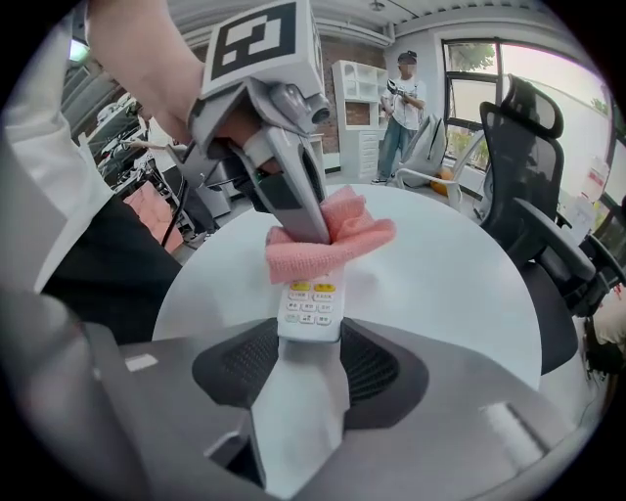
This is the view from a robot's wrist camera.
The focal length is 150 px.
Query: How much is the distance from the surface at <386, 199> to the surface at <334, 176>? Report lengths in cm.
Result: 260.3 cm
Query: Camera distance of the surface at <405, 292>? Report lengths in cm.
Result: 12.7 cm
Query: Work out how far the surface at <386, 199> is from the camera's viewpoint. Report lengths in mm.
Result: 271 mm
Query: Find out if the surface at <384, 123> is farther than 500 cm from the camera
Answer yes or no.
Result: No
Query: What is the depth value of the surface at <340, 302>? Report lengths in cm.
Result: 11.2 cm
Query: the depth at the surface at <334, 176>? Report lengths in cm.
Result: 255.2 cm
